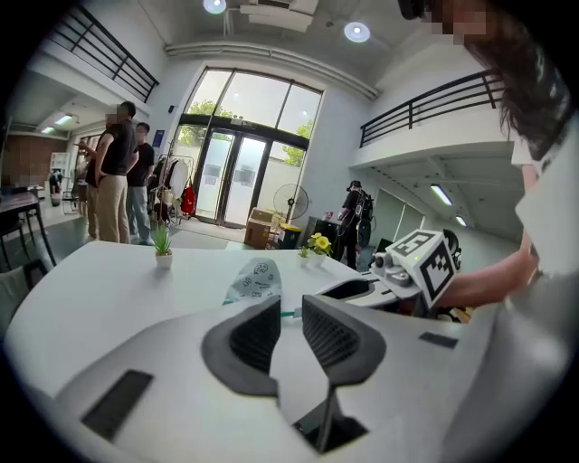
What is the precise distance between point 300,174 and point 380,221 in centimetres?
288.3

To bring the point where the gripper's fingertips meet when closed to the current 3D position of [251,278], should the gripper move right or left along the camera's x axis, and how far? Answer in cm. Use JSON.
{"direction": "left", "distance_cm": 11.1}

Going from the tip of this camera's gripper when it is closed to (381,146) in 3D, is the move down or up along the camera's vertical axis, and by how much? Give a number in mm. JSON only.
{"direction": "up", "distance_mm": 1768}

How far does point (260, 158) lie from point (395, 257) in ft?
11.662

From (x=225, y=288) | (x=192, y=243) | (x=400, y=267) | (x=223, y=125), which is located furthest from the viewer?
(x=223, y=125)

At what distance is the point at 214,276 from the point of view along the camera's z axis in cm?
37.9

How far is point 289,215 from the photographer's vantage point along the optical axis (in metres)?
3.257

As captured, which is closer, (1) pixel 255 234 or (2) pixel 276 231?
(1) pixel 255 234

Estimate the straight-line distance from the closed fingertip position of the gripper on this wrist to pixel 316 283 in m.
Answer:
0.421

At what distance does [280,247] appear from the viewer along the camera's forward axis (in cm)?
277.8

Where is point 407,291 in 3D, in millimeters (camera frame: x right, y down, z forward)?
(136, 72, 120)

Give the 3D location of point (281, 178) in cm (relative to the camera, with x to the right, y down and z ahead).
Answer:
(-20.1, -130.1, 333.0)

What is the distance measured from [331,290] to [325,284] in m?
0.353

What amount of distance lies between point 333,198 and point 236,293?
11.027 ft

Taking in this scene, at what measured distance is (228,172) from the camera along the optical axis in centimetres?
301.8

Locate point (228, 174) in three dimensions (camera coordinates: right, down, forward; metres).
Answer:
(-1.498, -1.340, 3.035)

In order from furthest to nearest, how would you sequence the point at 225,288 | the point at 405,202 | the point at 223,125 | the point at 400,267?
1. the point at 405,202
2. the point at 223,125
3. the point at 225,288
4. the point at 400,267

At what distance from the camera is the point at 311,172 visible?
310.3 centimetres

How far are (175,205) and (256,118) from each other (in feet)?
9.449

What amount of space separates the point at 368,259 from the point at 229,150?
4732mm

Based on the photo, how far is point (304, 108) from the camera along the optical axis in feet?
9.537

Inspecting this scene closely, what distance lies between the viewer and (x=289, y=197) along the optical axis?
3214 millimetres

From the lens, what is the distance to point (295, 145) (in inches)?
123.36

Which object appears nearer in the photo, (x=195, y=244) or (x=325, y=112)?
(x=195, y=244)

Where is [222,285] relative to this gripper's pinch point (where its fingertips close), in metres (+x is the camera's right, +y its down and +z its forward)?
(-0.201, 0.106, 0.240)

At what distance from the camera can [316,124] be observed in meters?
2.841
